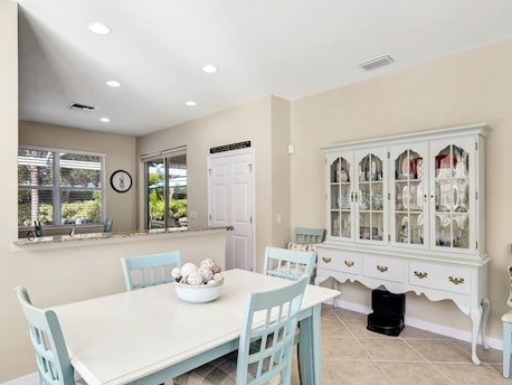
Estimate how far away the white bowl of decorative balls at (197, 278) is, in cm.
172.6
